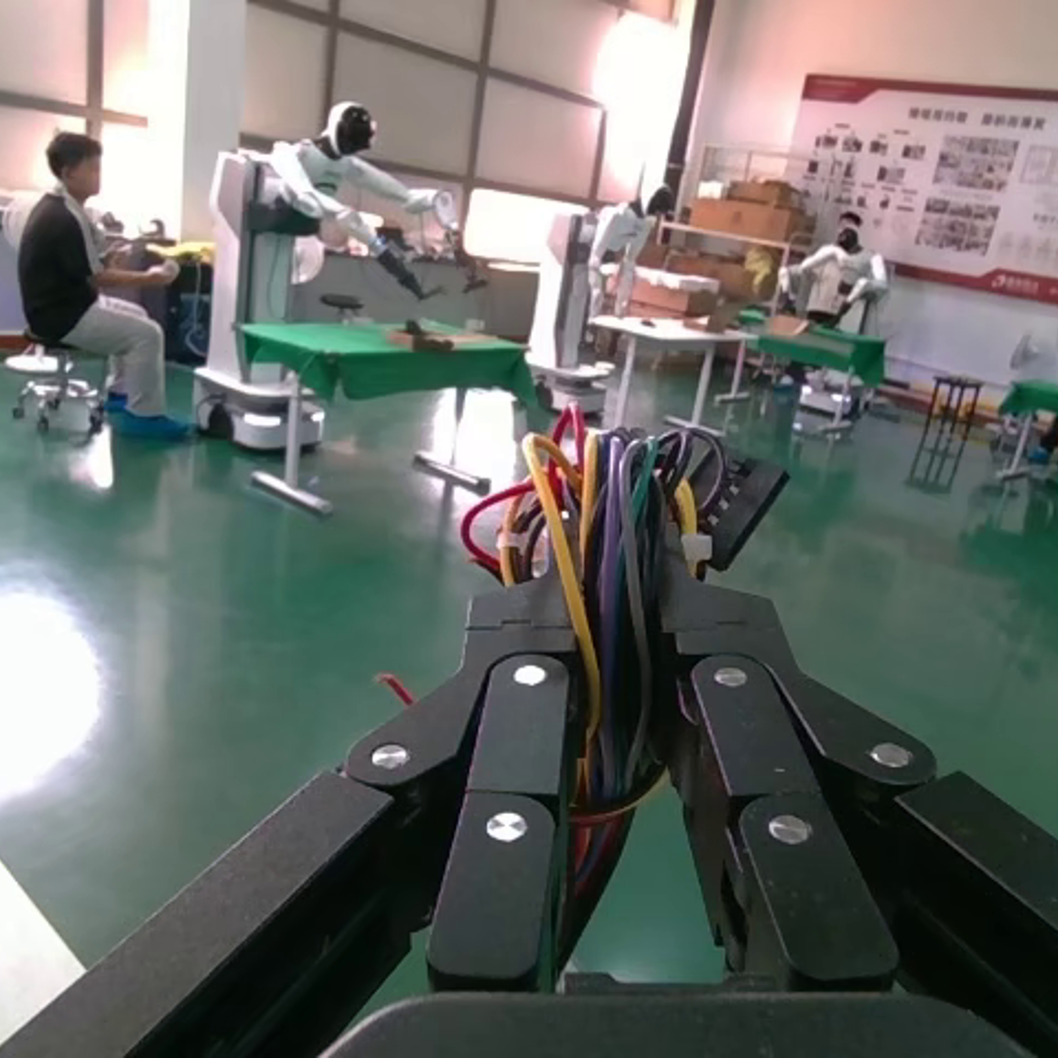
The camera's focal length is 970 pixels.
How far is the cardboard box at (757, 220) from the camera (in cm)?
789.4
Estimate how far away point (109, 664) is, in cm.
253.9
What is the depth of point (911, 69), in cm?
720.7
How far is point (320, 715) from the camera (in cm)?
244.7
